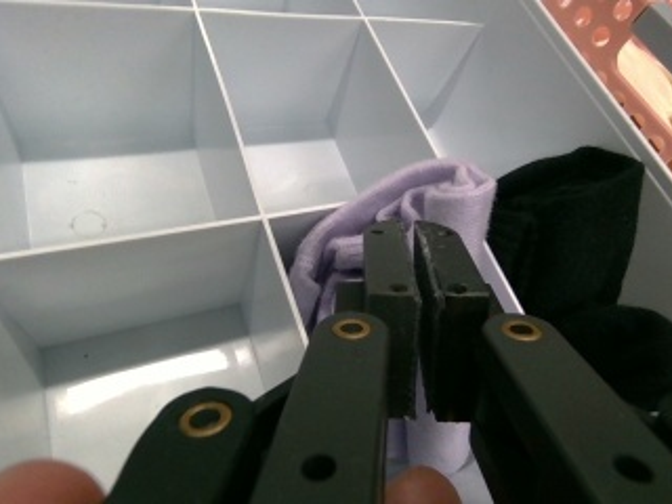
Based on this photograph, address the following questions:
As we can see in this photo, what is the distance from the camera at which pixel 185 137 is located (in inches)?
7.34

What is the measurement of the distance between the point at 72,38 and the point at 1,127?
0.036 metres

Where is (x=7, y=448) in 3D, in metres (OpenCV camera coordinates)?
(-0.067, 0.040, 0.096)

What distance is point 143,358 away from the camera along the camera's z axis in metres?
0.144

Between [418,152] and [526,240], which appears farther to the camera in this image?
[418,152]

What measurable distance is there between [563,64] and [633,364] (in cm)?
11.2

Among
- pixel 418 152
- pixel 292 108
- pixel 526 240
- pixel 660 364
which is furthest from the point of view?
pixel 292 108

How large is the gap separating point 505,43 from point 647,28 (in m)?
0.071

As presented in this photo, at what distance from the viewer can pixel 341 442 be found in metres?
0.048

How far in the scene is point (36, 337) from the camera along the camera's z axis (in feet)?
0.427

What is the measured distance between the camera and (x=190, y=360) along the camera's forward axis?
0.147 metres

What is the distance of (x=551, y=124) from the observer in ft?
0.567

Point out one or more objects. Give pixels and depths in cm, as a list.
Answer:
- white divided organiser (124, 135): 17.8 cm
- black sock (568, 221): 12.4 cm
- lavender sock (460, 194): 9.9 cm

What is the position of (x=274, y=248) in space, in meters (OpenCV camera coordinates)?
(-0.015, -0.001, 0.112)

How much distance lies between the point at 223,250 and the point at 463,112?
14.6 centimetres

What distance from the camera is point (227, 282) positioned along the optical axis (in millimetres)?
139

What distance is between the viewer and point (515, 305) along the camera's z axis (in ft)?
0.408

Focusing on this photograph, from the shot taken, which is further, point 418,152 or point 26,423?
point 418,152
